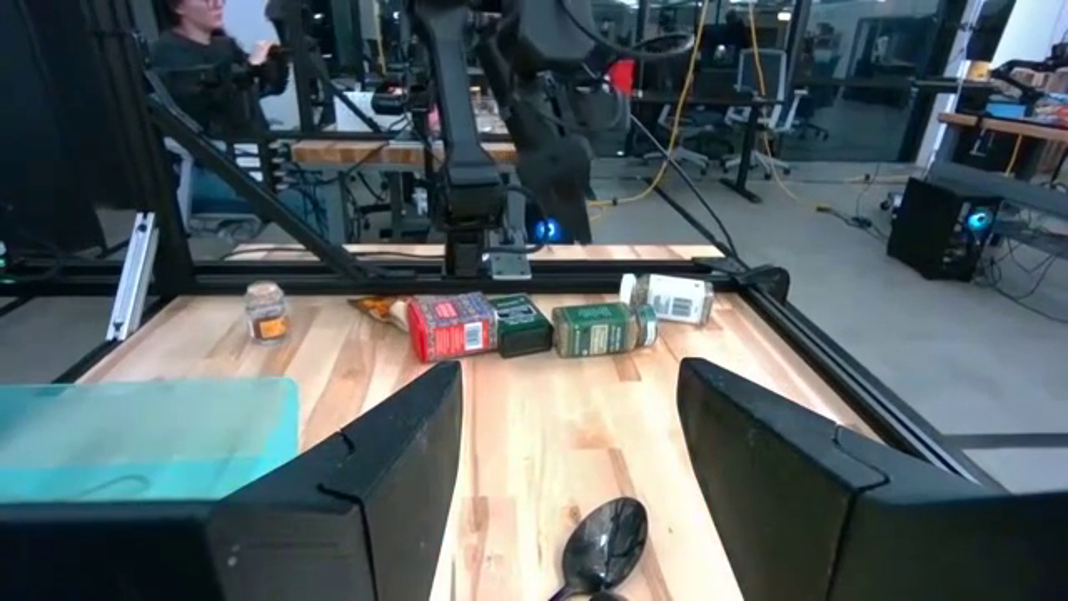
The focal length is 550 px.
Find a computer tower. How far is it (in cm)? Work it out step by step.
Location: (943, 222)
Opposite edges: (926, 278), (953, 190)
Apparent size = √((953 − 926)² + (278 − 190)²) = 92 px
True size ≈ 46.3 cm
Depth = focal length × true size / apparent size = 550 × 46.3 / 92 = 276.8 cm
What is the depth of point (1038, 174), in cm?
287.3
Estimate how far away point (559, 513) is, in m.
0.385
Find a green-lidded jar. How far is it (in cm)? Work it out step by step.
Location: (609, 328)
Opposite edges: (555, 334), (656, 324)
Apparent size = √((656 − 555)² + (334 − 324)²) = 101 px
True size ≈ 10.9 cm
Depth = focal length × true size / apparent size = 550 × 10.9 / 101 = 59.4 cm
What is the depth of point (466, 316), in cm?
56.3
